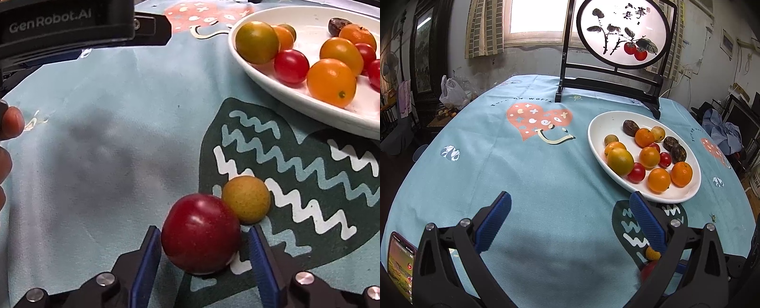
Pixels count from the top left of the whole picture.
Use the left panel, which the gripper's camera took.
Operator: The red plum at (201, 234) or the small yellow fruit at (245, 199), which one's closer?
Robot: The red plum.
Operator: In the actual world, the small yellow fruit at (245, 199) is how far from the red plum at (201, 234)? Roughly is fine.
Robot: 3 cm.
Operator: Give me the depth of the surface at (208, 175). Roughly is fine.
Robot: 16 cm.
